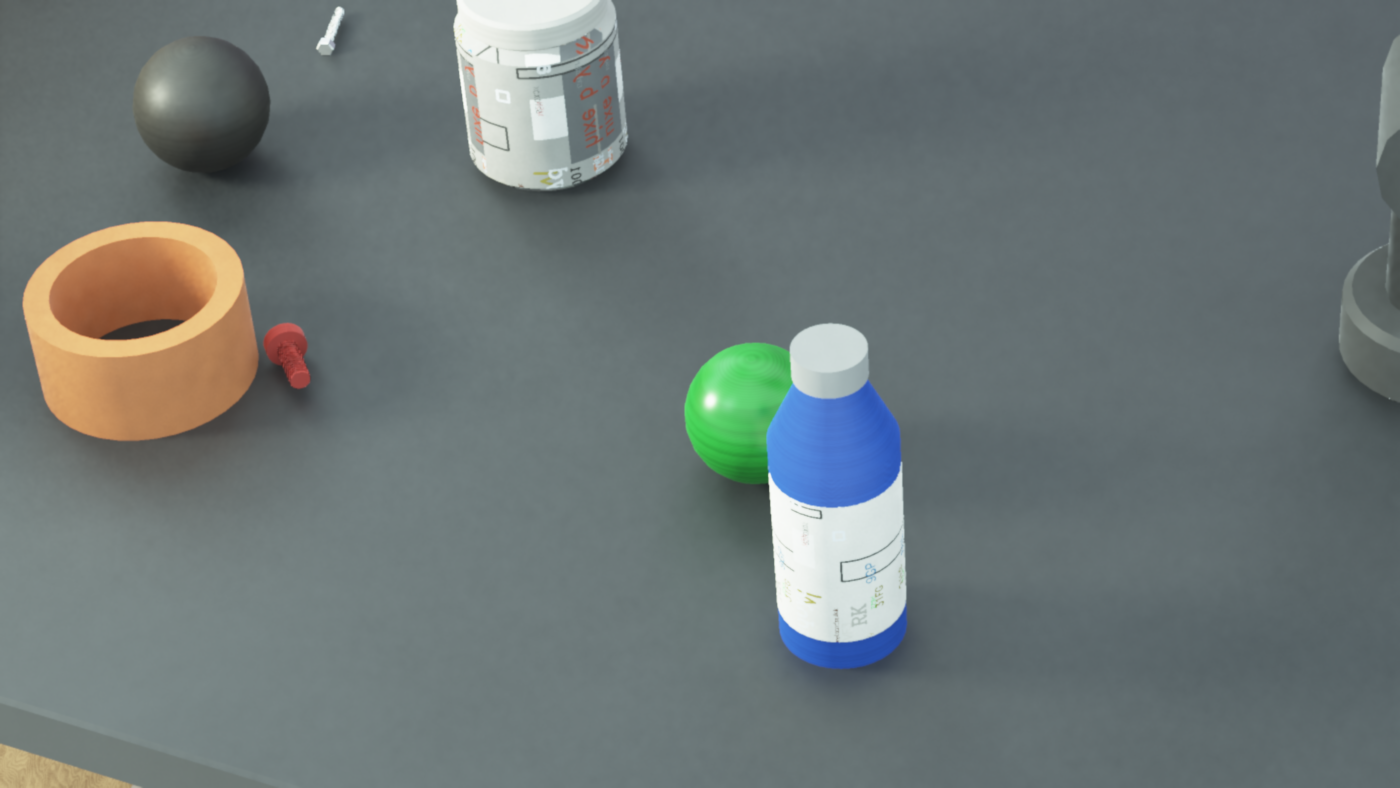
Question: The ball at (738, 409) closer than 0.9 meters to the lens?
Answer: No

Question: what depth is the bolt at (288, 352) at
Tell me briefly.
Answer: Approximately 1.56 meters.

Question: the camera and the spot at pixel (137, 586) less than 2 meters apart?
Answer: Yes

